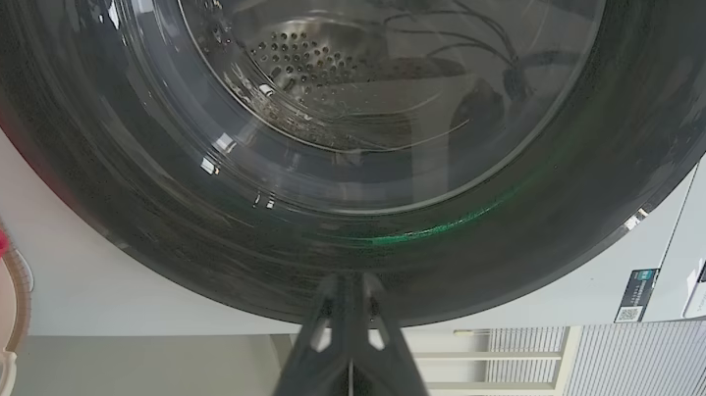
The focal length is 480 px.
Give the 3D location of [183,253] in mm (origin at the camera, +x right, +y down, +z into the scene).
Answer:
(-139, 46, 391)

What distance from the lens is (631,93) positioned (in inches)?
12.73

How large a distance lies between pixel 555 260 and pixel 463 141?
0.118 metres

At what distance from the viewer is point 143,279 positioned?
471 mm

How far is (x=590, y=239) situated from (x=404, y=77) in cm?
19.0

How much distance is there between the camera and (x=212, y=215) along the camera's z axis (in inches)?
15.16

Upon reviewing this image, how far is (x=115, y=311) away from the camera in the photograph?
1.628 feet

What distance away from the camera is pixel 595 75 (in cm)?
32.9

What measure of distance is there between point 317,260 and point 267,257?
0.042 m

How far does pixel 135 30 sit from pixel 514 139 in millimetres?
287

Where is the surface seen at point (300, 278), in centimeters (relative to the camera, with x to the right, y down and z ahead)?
(-4.2, 6.9, 40.0)

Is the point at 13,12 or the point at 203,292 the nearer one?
the point at 13,12

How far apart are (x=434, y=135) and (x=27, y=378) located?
0.640 meters

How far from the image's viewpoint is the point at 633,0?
11.89 inches

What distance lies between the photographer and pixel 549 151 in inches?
13.95

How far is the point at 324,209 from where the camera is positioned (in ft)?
1.300

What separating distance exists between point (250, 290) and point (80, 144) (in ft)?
0.570

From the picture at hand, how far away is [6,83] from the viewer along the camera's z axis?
32.5 cm

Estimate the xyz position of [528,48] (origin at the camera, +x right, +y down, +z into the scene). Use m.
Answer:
(0.126, -0.106, 0.349)

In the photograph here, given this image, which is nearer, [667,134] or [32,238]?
[667,134]

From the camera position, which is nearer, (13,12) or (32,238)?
(13,12)
